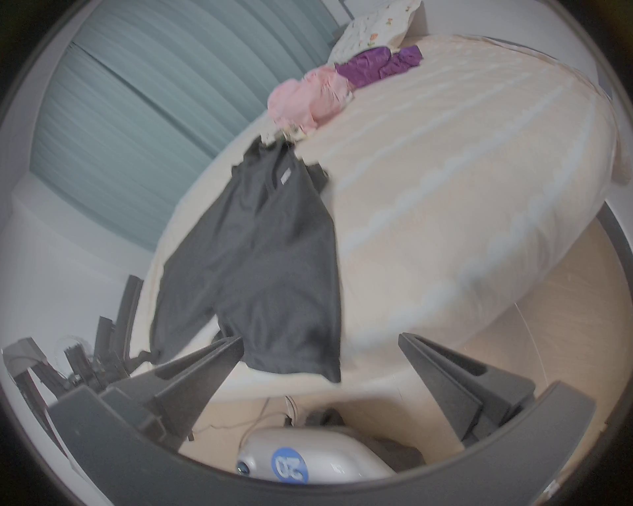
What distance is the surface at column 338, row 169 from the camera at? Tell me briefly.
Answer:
It's roughly 201 millimetres from the lens.
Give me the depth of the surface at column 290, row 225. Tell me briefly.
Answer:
Estimated at 178 millimetres.
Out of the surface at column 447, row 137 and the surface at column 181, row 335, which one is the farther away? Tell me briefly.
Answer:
The surface at column 181, row 335 is more distant.
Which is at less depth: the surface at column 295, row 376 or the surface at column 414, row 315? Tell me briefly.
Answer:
Pretty sure it's the surface at column 414, row 315.
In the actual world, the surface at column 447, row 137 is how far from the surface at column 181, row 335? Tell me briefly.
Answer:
About 483 millimetres apart.
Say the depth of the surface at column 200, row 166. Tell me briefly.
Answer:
Somewhere near 1359 millimetres.
